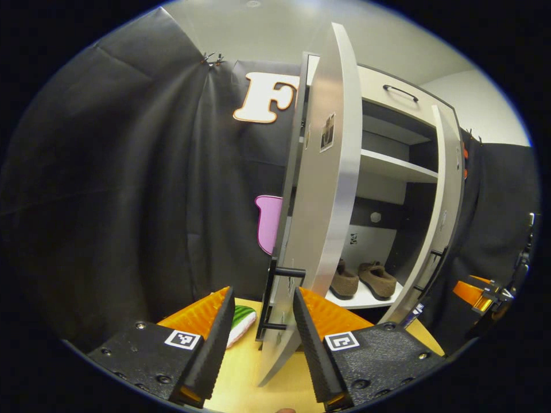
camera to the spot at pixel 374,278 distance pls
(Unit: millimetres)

473mm

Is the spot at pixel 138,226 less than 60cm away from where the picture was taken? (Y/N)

Y

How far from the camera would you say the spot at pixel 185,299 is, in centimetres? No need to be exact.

60cm

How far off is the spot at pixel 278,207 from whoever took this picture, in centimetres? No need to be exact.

69cm

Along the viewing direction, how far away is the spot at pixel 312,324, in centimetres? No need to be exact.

8cm

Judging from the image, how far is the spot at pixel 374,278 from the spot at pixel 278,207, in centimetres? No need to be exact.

45cm

